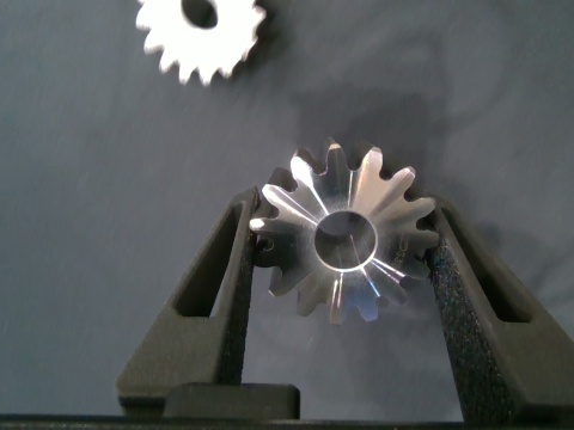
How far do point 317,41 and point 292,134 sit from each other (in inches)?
1.46

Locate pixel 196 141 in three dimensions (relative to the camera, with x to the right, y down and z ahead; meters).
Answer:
(-0.038, -0.031, 0.167)

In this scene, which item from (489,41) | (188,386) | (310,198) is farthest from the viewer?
(489,41)

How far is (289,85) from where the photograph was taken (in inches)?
6.10

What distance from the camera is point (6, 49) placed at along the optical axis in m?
0.17

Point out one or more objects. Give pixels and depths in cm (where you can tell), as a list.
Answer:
- small gear (201, 34): 14.6 cm
- big gear (341, 233)

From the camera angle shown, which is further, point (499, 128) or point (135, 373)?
point (499, 128)

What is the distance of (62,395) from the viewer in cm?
21.5

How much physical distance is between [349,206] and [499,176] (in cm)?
8.8

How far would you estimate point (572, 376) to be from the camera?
0.06 metres

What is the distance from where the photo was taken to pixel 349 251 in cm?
10.8

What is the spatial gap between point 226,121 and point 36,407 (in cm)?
19.3

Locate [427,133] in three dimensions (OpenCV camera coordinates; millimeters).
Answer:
(56, -33, 152)

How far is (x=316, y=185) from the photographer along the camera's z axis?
100mm

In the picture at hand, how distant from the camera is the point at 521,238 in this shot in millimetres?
158

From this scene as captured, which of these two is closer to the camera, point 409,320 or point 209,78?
point 209,78

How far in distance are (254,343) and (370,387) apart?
0.199ft

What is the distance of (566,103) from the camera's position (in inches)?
5.60
